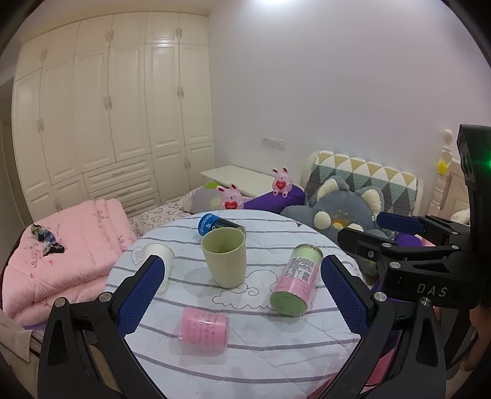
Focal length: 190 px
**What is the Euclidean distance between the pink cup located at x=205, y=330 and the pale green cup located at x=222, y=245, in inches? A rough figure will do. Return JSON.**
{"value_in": 7}

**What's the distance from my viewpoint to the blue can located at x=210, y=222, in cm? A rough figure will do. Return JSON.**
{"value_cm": 46}

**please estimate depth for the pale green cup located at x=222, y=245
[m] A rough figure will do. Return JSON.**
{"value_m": 0.36}

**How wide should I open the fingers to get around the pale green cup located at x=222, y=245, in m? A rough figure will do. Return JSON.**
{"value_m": 0.07}

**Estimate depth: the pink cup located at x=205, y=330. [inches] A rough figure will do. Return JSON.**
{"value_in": 8}

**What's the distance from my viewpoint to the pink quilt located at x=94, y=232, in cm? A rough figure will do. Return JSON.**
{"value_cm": 82}

